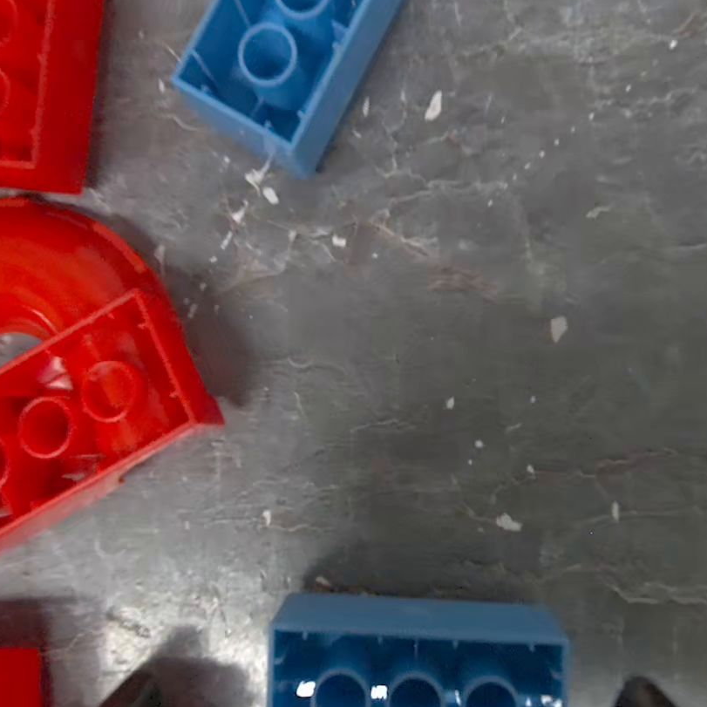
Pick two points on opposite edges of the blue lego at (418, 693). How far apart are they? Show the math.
Real size ≈ 6.4 cm
Opposite edges: (270, 686), (565, 701)
Apparent size = sqrt((565 - 270)^2 + (701 - 686)^2) = 295 px
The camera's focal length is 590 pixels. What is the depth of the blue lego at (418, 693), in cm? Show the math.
Distance from the camera = focal length * real size / apparent size = 590 * 6.4 / 295 = 12.8 cm
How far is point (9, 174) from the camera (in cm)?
13.5
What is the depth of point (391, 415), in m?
0.149
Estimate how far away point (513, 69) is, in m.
0.150
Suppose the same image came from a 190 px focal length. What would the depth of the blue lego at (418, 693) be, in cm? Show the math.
Distance from the camera = focal length * real size / apparent size = 190 * 6.4 / 295 = 4.1 cm
